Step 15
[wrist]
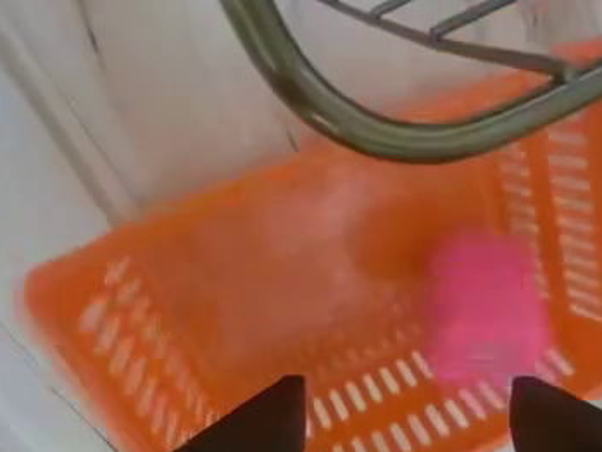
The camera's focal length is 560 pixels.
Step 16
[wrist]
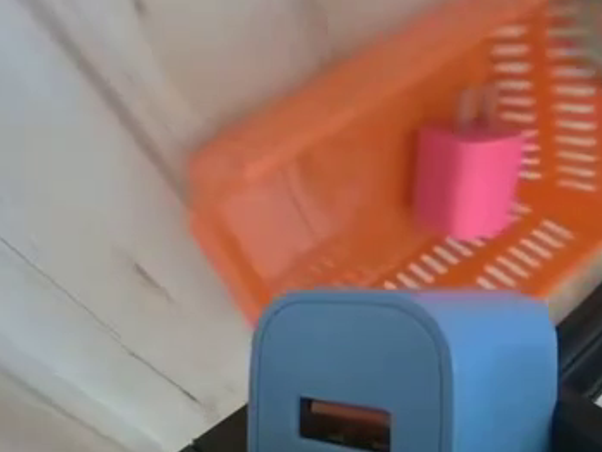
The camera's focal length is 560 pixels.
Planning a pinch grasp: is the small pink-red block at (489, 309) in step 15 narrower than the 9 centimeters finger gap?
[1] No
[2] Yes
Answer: 2
